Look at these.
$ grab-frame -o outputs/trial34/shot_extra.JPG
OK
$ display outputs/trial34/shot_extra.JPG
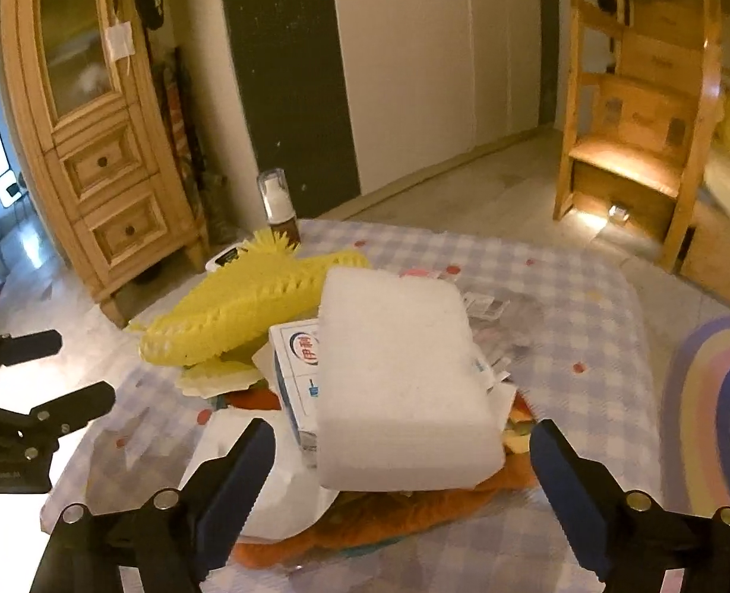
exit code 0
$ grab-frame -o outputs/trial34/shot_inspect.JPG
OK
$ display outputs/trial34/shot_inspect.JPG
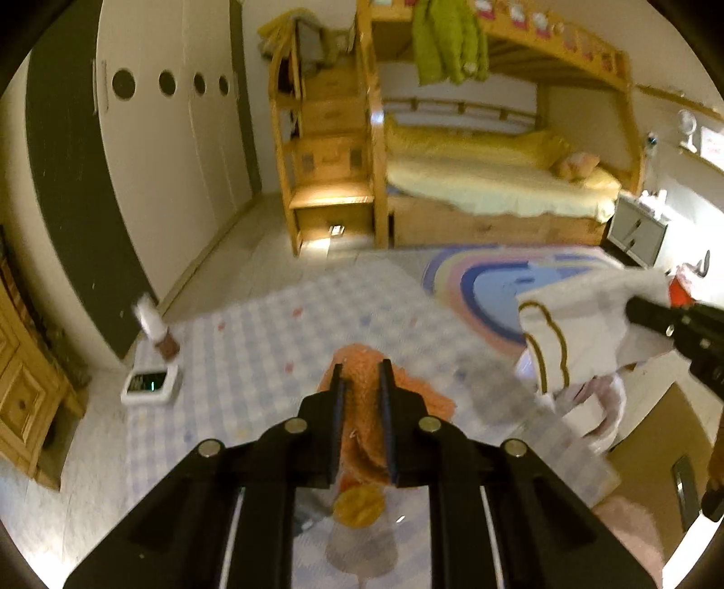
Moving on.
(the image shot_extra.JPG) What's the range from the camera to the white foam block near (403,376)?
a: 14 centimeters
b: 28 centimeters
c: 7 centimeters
a
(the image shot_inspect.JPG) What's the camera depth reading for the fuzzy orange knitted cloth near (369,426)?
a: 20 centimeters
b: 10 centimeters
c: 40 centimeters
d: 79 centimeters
b
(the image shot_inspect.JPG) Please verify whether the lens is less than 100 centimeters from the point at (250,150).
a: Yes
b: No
b
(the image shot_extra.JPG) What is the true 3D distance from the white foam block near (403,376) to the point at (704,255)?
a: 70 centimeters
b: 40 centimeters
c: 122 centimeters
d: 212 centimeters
c
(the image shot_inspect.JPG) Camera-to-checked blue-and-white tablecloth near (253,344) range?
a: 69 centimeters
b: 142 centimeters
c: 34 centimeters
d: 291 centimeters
c
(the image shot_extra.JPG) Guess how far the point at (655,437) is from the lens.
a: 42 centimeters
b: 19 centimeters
b
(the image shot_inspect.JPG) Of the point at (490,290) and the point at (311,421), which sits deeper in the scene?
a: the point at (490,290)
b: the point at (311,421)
a
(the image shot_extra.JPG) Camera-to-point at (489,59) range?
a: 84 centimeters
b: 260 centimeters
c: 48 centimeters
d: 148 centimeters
d
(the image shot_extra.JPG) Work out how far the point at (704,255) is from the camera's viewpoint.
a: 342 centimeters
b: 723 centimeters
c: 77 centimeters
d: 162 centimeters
c
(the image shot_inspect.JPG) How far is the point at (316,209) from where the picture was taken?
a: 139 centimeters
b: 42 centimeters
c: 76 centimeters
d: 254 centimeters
a
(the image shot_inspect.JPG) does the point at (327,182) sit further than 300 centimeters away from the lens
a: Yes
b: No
b
